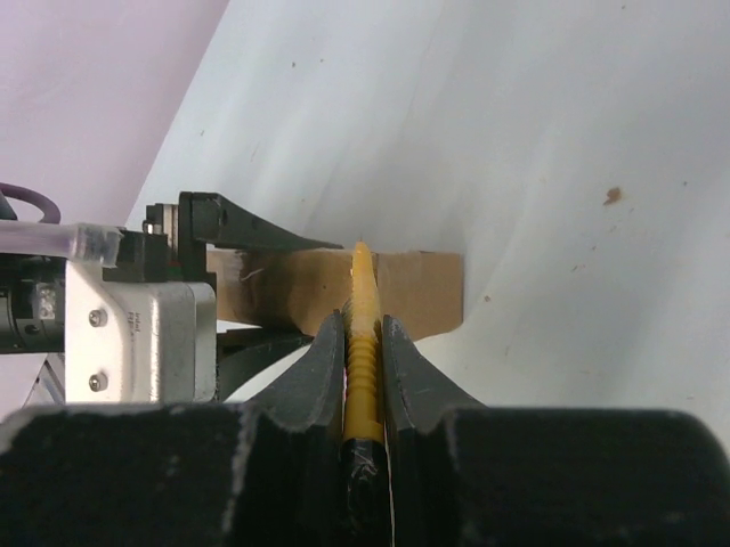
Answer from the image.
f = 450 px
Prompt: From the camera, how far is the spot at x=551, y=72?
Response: 316 millimetres

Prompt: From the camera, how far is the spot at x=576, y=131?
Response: 292 millimetres

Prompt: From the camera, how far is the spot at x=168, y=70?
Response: 688 millimetres

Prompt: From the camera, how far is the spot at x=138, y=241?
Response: 134 millimetres

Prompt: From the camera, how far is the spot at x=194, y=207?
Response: 195 millimetres

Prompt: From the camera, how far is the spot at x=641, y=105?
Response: 271 millimetres

